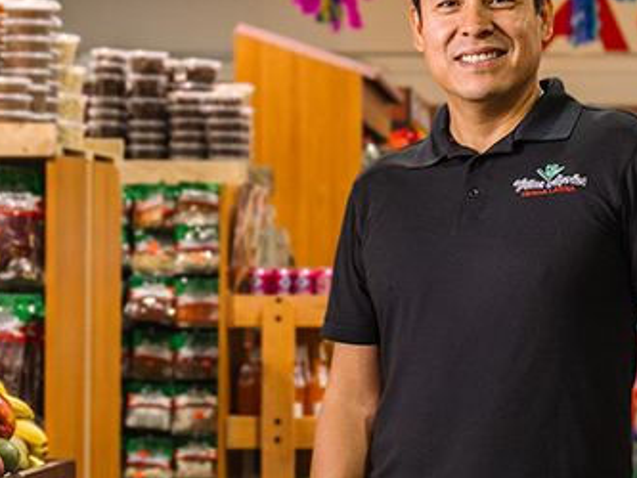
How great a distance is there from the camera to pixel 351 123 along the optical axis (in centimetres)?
651

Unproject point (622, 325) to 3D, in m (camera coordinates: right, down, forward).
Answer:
(0.41, 0.12, 1.95)

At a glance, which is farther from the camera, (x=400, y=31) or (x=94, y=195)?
(x=400, y=31)

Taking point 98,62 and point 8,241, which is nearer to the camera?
point 8,241

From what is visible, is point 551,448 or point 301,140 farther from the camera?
point 301,140

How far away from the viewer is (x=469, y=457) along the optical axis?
1905 mm

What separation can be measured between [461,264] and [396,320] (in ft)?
0.44

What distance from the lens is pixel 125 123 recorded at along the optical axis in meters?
5.87

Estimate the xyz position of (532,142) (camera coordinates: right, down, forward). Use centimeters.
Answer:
(30, -13, 200)

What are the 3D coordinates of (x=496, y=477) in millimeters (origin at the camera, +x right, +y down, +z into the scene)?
(231, 309, 1886)

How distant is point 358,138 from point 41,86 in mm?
2723

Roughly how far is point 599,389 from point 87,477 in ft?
8.09

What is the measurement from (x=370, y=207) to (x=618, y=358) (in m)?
0.42

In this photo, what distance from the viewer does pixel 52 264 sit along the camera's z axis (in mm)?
3803

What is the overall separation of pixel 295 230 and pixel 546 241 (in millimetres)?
4683

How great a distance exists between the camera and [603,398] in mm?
1917

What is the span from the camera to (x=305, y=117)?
6.53m

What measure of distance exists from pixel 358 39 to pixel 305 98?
19.0ft

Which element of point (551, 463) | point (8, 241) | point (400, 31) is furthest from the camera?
point (400, 31)

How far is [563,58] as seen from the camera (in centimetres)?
1212

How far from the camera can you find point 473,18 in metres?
2.00

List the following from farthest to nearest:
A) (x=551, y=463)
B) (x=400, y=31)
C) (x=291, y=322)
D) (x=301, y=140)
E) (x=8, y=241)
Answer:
1. (x=400, y=31)
2. (x=301, y=140)
3. (x=291, y=322)
4. (x=8, y=241)
5. (x=551, y=463)

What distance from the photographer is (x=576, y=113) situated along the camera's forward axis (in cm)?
201
